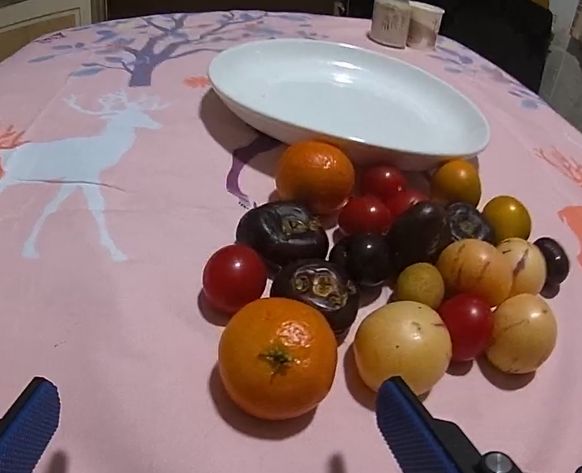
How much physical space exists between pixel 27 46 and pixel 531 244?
73.1 cm

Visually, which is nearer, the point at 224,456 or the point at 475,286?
the point at 224,456

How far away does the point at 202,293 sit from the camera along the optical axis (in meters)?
0.182

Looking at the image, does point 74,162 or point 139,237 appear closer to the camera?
point 139,237

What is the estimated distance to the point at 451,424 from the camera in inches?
3.23

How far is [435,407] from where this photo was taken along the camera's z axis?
0.154 metres

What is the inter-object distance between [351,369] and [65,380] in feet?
0.411

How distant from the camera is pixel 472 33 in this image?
1.312 m

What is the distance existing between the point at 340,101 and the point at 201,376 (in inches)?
11.53

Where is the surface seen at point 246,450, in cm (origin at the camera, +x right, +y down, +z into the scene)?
(-1.4, 8.0, 13.0)

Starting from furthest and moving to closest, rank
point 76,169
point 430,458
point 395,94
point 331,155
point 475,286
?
point 395,94 → point 76,169 → point 331,155 → point 475,286 → point 430,458

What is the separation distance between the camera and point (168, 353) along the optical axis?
0.509 feet

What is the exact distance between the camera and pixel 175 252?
0.652ft

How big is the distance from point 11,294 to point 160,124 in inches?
7.53

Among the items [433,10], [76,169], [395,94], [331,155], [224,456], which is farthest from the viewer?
[433,10]

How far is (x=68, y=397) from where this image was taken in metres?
0.129

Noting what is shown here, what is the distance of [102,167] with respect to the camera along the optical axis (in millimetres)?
246

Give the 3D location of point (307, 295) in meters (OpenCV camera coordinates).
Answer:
(0.008, 0.025, 0.165)

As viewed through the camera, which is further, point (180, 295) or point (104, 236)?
point (104, 236)

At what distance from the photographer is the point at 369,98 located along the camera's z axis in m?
0.377

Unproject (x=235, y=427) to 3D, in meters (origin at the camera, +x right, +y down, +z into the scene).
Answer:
(-0.020, 0.074, 0.136)

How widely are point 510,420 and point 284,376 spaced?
4.80 inches

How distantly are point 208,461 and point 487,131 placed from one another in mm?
323
